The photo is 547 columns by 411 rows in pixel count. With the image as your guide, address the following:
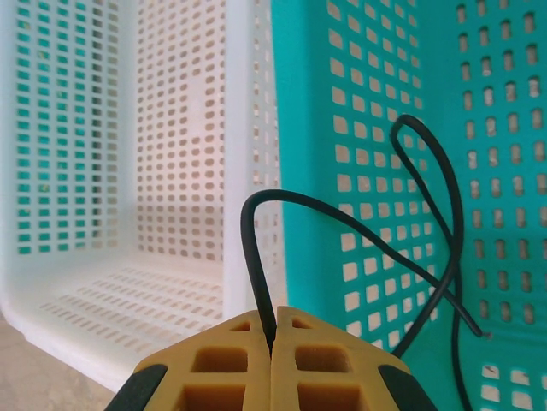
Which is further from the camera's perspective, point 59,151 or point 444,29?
point 59,151

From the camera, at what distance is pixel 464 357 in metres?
0.17

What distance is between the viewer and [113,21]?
0.32m

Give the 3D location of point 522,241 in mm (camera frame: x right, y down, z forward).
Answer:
(120, 18, 159)

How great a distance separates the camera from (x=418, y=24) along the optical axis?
0.18 m

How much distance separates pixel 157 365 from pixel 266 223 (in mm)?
105

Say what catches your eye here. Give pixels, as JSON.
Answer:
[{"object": "black cable", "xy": [277, 195]}]

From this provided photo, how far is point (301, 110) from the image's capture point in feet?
0.38

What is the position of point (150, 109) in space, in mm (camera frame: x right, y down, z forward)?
(-114, -89, 318)

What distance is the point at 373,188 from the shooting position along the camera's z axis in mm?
137

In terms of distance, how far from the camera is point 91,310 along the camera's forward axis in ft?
0.79

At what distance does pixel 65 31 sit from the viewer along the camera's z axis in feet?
0.98

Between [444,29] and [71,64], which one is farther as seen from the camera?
[71,64]

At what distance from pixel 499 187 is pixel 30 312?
0.32 metres

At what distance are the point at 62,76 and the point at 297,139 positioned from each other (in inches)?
11.08

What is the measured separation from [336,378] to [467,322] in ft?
0.45

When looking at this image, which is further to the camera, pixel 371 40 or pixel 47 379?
pixel 47 379

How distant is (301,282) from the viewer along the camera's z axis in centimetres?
11.4
